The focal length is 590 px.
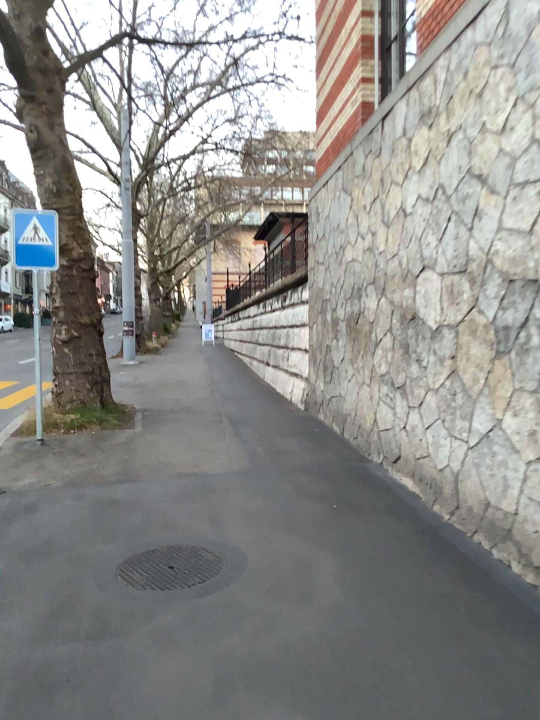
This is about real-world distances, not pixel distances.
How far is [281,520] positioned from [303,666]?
1869 millimetres

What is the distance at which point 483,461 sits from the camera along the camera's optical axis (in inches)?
158

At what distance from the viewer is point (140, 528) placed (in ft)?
14.5

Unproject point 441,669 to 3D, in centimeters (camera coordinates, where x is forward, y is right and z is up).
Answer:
(261, 76, -139)

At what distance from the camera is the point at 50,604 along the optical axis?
10.9ft

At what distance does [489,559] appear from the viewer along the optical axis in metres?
3.69

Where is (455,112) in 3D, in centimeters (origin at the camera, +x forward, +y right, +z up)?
(436, 137, 176)

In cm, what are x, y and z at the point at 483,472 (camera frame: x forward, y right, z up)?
(400, 145, -81)

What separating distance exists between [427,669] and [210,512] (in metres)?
2.45

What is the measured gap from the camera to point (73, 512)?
478 cm

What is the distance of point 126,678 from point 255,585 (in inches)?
40.3

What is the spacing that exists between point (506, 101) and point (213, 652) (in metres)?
3.49

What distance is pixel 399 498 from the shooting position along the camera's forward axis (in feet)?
16.4

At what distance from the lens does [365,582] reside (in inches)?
137

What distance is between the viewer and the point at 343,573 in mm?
3596

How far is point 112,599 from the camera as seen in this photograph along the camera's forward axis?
3355mm
